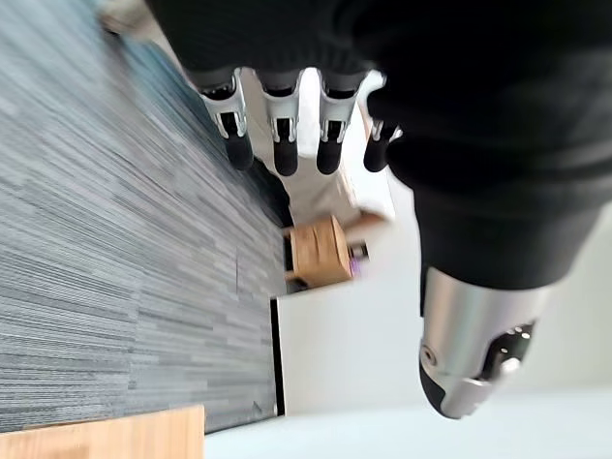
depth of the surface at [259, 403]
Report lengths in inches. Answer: It's roughly 53.1 in from the lens.
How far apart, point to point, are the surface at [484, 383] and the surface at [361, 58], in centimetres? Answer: About 10.6 cm apart.
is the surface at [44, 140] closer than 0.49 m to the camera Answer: No
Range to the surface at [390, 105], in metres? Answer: 0.068 m, roughly.
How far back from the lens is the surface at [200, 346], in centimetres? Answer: Somewhere near 109.0 cm.
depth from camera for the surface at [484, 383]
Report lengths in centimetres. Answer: Close to 9.7 cm.
